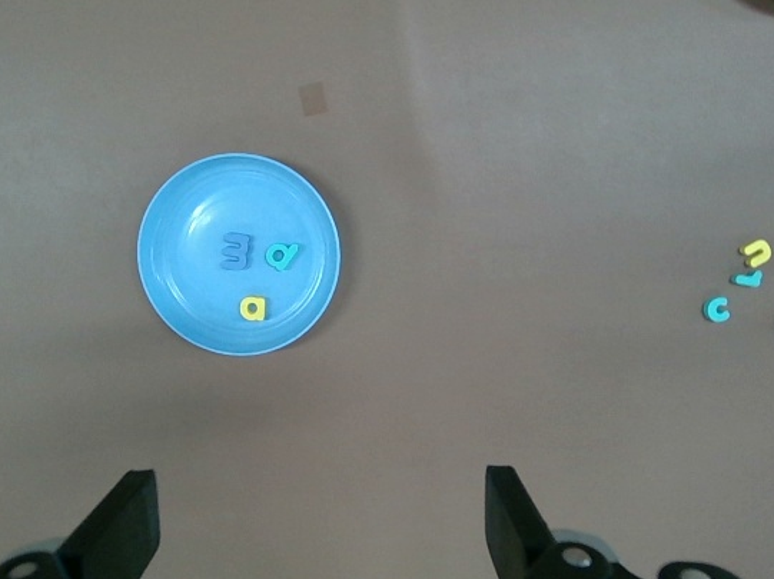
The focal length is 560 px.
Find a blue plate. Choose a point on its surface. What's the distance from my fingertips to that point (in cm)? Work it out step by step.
Where the fingertips would meet: pixel (324, 478), depth ≈ 16.4 cm
Blue plate: pixel (238, 235), depth ≈ 55.5 cm
Forward = object depth - fingertip depth = 55.5 - 16.4 = 39.1 cm
Right of the fingertips ≈ -11.1 cm
Down from the fingertips ≈ -9.6 cm
Total distance = √(forward² + right² + down²) = √(39.1² + (-11.1)² + (-9.6)²) = 41.8 cm
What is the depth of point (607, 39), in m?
0.54
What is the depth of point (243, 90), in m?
0.54
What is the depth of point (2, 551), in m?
0.60
